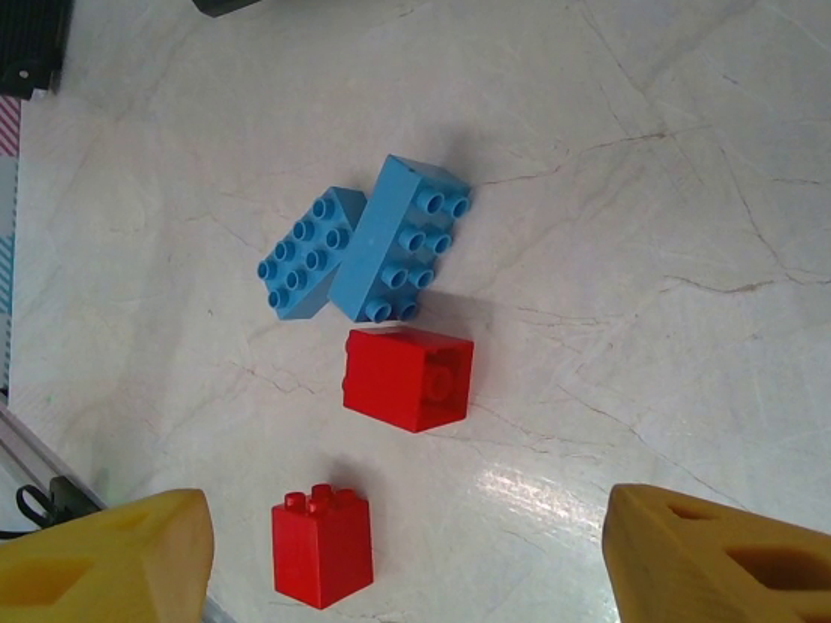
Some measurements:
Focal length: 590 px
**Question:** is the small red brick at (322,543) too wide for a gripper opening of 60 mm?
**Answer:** nope

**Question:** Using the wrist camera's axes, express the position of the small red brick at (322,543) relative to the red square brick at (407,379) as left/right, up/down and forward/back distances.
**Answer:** left by 35 mm, then down by 75 mm, then forward by 37 mm

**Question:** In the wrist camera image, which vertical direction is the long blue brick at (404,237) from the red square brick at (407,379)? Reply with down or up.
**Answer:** up

